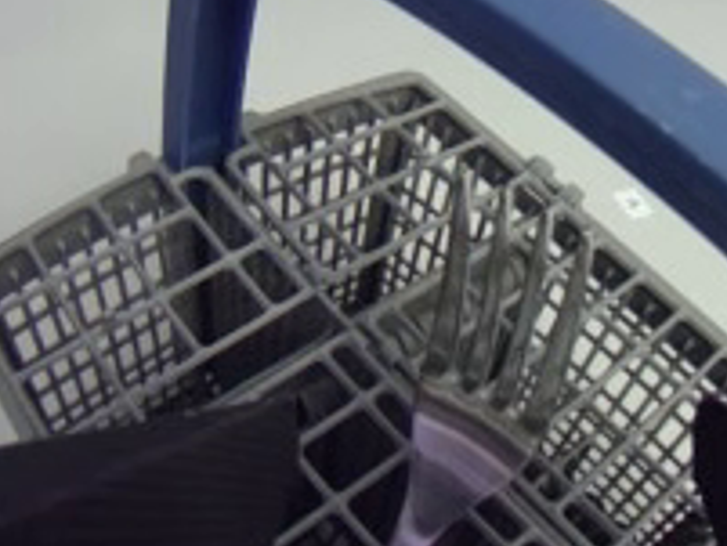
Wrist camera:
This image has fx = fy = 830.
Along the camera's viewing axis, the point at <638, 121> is 8.6 cm out.
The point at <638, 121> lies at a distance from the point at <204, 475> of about 6.1 cm.
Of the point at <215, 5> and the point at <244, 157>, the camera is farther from the point at <244, 157>.
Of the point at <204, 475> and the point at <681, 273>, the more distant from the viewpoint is the point at <681, 273>.
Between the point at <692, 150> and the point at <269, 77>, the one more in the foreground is the point at <692, 150>.
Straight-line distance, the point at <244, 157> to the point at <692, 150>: 14.2 cm.
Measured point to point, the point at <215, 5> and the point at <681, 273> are 28.0 cm apart.
